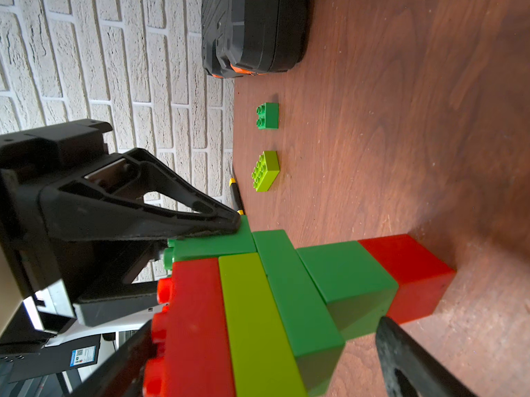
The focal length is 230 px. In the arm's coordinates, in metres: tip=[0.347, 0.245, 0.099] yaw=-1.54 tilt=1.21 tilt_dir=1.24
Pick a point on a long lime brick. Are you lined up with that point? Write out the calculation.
Long lime brick: at (266, 376)
Going straight down, the gripper lands at: (426, 290)
Offset right in the picture ~ 0.026 m, ignoring height (the point only appears left of the landing spot because of the viewpoint)
Offset up in the picture ~ 0.007 m, ignoring height (the point only appears below the landing spot because of the viewpoint)
Picture right, in the arm's axes = (cos(yaw), sin(yaw)) = (cos(-1.54), sin(-1.54)) = (0.031, -1.000)
Picture up, in the arm's axes = (-sin(yaw), cos(yaw)) = (1.000, 0.031)
Move = offset right * picture right + offset up * picture up = 0.026 * (0.031, -1.000) + 0.007 * (1.000, 0.031) = (0.008, -0.026) m
Target = tip + move = (0.347, 0.245) + (0.008, -0.026) = (0.355, 0.219) m
Distance to move = sqrt(0.008**2 + (-0.026)**2) = 0.027 m
Lined up (within 0.02 m)? 0.027 >= 0.02, so no
